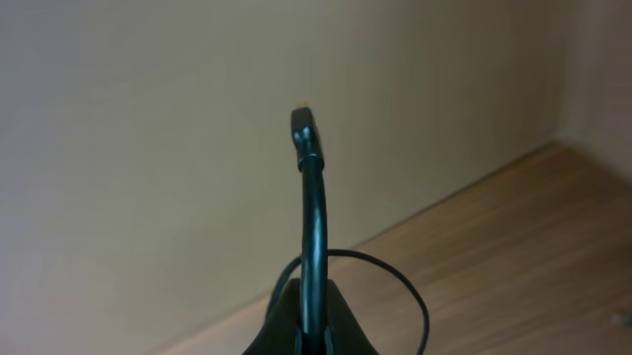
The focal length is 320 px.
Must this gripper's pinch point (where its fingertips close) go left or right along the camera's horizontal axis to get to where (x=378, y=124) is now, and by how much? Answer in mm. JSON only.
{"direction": "right", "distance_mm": 97}

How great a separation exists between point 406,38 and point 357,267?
1.342 feet

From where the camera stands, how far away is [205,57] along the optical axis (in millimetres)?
359

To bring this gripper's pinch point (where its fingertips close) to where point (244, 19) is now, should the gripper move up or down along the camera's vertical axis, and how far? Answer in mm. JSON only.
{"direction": "up", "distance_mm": 206}

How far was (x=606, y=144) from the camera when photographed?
1.653 ft

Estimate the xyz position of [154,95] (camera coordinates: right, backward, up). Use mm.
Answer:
(-183, -368, 94)

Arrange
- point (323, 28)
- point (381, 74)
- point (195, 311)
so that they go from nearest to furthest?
point (323, 28)
point (381, 74)
point (195, 311)

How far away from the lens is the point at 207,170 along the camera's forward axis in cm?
44.2

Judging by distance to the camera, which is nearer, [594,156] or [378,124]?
[378,124]

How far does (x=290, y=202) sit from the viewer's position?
0.52 metres

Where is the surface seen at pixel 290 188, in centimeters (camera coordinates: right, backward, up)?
(-3.5, -50.3, -2.0)

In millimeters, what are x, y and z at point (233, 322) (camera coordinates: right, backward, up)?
(-162, -652, -300)

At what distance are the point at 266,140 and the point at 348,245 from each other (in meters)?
0.30

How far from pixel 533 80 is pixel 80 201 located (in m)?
0.69

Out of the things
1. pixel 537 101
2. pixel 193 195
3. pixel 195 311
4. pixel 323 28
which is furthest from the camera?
pixel 195 311

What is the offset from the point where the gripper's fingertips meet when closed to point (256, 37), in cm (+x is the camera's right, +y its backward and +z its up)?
(-6.4, -26.6, 19.1)

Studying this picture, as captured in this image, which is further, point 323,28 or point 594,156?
point 594,156

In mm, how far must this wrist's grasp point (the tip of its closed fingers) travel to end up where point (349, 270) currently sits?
548

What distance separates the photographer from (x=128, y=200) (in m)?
0.44

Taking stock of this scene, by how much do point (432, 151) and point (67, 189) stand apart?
533mm

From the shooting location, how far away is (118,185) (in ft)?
1.38

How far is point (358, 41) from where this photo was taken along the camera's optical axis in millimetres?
393

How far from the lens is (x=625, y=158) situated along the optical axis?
48.4cm

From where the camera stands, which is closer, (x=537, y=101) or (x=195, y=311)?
(x=537, y=101)

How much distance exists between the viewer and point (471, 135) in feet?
1.77

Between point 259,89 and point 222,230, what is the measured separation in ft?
0.80

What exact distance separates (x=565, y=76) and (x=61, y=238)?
30.84 inches
